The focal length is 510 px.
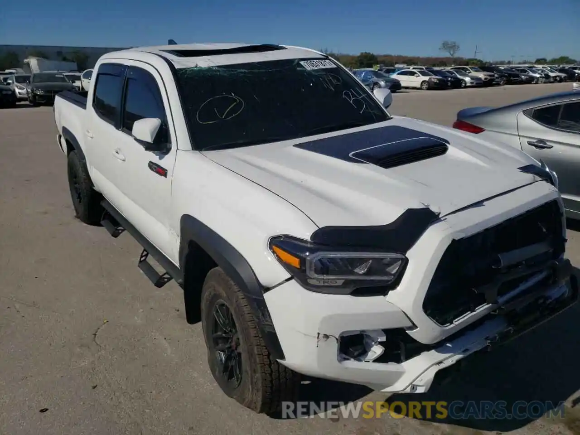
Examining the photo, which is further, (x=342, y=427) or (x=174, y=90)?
(x=174, y=90)

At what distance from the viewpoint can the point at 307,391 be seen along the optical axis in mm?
3000

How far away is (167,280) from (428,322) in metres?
2.41

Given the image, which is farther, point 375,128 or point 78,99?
point 78,99

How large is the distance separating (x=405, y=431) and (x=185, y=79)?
8.51ft

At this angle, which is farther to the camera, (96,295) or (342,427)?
(96,295)

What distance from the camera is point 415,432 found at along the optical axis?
268cm

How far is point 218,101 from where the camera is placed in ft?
11.3

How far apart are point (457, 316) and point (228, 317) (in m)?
1.19

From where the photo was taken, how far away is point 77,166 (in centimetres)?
549

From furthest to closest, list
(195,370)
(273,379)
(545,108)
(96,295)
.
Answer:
1. (545,108)
2. (96,295)
3. (195,370)
4. (273,379)

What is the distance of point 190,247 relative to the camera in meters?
2.98

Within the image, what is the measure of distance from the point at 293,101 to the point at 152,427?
91.4 inches

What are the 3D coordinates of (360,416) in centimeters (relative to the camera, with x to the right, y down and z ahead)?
(39, 110, 282)

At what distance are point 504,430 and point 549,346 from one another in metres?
0.95

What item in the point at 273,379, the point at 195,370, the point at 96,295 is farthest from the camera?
the point at 96,295

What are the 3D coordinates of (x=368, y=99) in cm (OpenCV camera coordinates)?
(63, -95, 413)

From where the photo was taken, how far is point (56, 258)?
506cm

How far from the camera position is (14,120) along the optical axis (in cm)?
1738

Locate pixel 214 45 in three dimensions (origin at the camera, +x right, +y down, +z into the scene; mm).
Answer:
(-657, -1493, 4406)

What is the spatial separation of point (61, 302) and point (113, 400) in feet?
4.91

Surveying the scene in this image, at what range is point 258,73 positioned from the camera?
3760 mm

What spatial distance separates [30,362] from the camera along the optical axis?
11.0 feet
